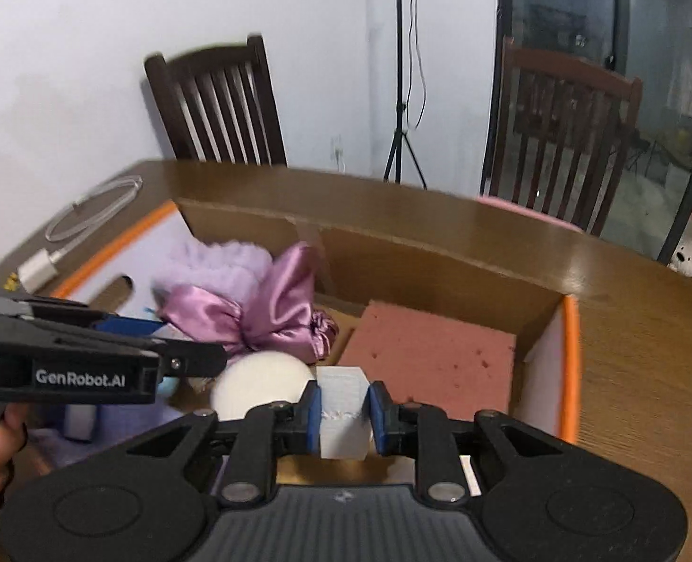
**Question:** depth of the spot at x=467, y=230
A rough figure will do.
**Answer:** 0.36 meters

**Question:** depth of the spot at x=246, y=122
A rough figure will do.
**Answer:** 0.88 meters

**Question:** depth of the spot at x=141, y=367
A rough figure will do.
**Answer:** 0.11 meters

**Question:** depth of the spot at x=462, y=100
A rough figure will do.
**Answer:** 1.44 meters

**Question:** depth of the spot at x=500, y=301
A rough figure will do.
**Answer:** 0.21 meters

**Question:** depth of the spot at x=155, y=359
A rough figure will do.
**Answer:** 0.12 meters

